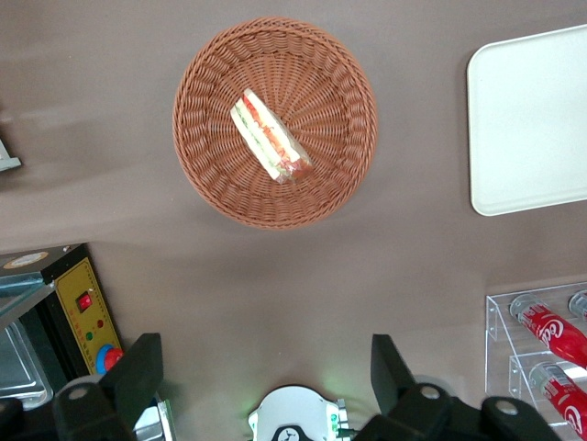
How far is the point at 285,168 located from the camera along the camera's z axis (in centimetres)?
45.0

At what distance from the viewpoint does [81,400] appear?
10.1cm

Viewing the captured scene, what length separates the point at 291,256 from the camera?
0.627 m

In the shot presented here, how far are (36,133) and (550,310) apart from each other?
943 mm

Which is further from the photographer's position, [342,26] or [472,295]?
[472,295]

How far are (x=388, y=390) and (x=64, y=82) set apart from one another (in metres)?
0.627

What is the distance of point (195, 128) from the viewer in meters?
0.530

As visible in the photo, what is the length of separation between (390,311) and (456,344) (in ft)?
0.506

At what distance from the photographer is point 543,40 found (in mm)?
516

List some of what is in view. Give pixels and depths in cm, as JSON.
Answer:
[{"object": "basket", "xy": [212, 175], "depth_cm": 55.4}, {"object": "sandwich", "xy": [271, 139], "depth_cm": 46.4}]

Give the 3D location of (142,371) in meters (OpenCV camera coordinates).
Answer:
(-0.056, 0.053, 0.130)

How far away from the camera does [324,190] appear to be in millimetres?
561

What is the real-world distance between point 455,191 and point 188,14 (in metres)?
0.493

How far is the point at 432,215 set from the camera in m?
0.602

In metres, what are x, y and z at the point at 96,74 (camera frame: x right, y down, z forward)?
(-0.300, -0.226, 0.532)

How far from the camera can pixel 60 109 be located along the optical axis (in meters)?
0.548

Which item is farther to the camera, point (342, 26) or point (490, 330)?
point (490, 330)

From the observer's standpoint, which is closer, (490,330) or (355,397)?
(490,330)
